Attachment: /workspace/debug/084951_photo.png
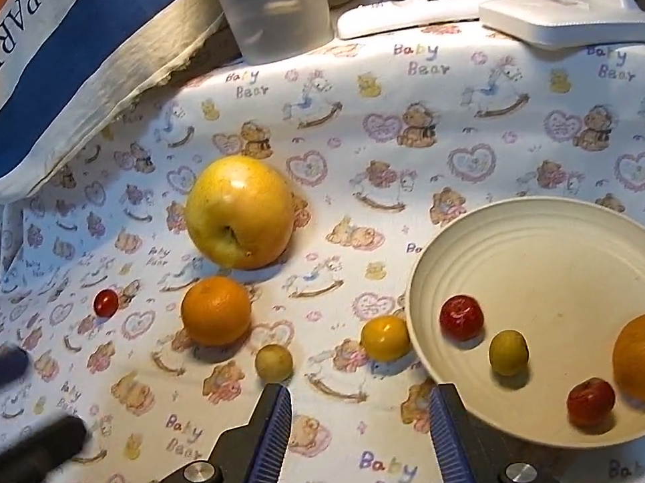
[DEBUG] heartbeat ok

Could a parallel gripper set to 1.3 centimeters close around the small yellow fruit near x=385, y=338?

No.

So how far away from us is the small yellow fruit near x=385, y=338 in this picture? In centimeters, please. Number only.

23.1

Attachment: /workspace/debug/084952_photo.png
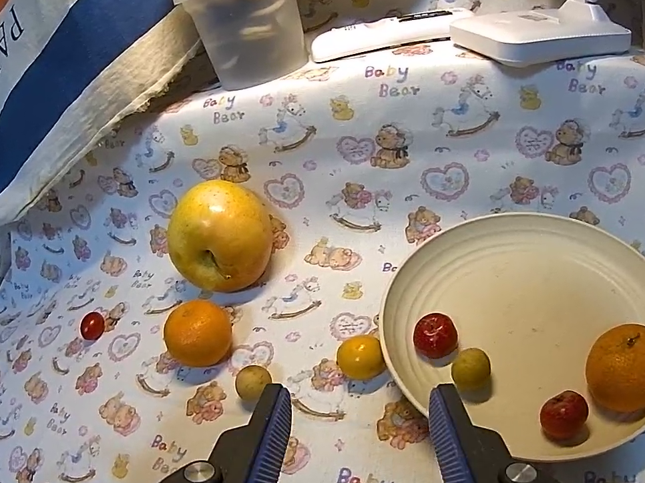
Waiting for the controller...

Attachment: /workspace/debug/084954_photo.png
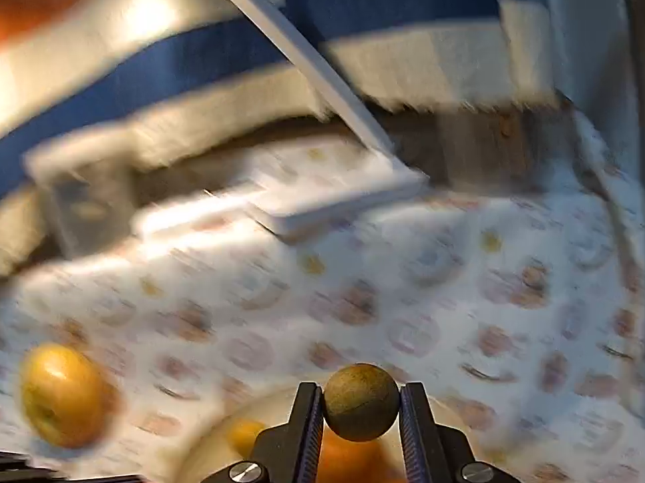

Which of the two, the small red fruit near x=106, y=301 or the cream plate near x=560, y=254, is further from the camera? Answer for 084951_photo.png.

small red fruit

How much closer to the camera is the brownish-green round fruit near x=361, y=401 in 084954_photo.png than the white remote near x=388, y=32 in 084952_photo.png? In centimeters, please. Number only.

16.4

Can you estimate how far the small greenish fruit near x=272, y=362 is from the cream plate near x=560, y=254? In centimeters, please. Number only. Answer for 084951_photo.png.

20.9

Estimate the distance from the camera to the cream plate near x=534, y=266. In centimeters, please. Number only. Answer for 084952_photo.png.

28.0

